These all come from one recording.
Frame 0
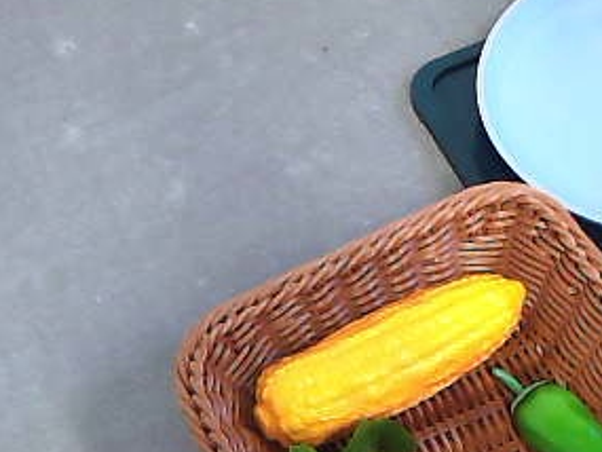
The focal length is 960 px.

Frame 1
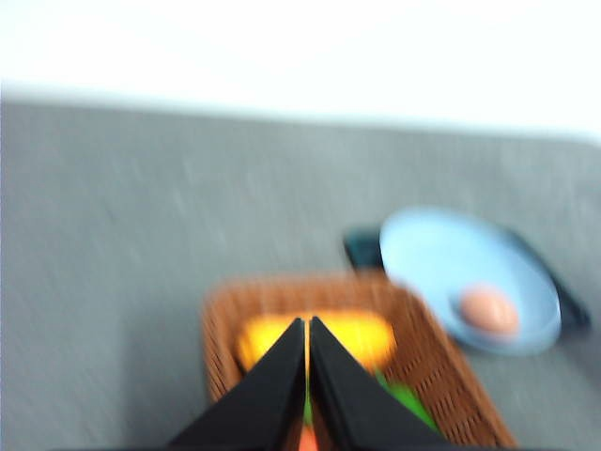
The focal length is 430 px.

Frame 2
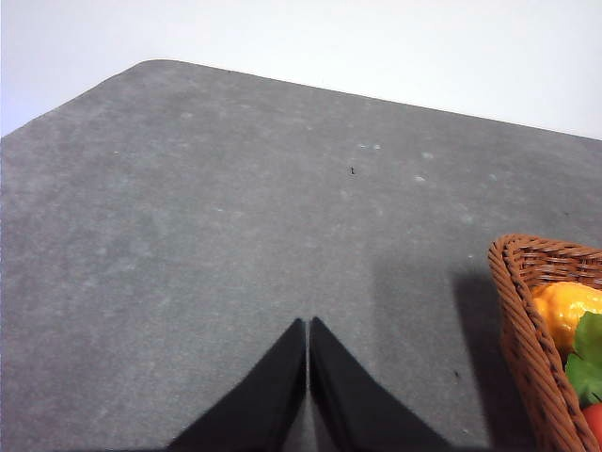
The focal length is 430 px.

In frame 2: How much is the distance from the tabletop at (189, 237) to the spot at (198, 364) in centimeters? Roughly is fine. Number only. 12
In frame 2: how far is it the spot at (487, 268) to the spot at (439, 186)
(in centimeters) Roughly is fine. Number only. 14
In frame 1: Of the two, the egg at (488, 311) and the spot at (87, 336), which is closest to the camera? spot at (87, 336)
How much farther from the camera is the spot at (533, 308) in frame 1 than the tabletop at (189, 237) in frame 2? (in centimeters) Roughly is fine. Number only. 14
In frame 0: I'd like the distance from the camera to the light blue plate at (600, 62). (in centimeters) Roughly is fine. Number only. 57
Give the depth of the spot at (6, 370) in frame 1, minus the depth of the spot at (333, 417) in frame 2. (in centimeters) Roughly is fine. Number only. 24
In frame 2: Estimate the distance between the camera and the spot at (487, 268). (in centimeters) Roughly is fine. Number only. 37
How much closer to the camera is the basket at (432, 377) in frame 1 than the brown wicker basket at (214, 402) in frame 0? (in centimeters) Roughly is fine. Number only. 8
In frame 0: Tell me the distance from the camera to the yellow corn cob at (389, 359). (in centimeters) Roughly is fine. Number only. 43
